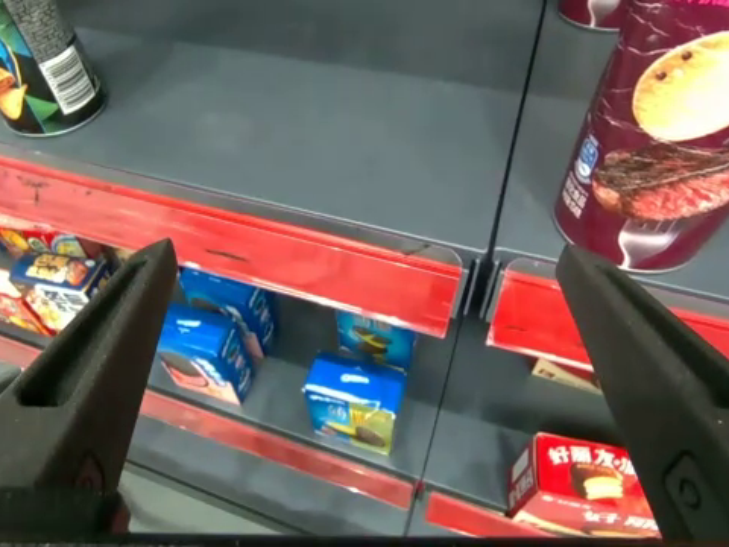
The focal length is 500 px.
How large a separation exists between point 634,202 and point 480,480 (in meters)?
0.464

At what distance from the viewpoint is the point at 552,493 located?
49.4cm

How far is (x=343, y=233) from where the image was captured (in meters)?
0.256

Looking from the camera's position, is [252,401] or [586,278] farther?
[252,401]

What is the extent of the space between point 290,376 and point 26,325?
1.396ft

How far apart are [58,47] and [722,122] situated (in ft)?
1.057

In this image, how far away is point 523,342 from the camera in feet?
0.840

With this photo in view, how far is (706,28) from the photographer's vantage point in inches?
6.12

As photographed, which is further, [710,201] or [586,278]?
[710,201]

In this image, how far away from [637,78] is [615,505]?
44.6 centimetres

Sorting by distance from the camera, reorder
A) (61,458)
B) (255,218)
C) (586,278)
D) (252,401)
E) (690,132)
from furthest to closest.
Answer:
1. (252,401)
2. (255,218)
3. (690,132)
4. (586,278)
5. (61,458)

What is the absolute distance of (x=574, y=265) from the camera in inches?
4.62

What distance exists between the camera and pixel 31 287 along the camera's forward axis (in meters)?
0.604

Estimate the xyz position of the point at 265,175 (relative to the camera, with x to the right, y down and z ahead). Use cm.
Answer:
(-5.7, -5.6, 27.9)

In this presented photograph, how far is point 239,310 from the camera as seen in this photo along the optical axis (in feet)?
1.873

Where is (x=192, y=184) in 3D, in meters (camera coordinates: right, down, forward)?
(-0.098, -0.050, 0.275)

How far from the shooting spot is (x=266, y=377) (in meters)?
0.656

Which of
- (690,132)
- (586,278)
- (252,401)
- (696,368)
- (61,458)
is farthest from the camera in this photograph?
(252,401)

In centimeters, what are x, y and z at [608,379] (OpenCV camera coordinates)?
(4.9, 2.1, 10.3)

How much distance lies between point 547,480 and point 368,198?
0.384 m

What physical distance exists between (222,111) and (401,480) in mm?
474

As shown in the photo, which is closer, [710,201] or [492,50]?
[710,201]

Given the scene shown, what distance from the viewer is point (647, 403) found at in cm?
9.0
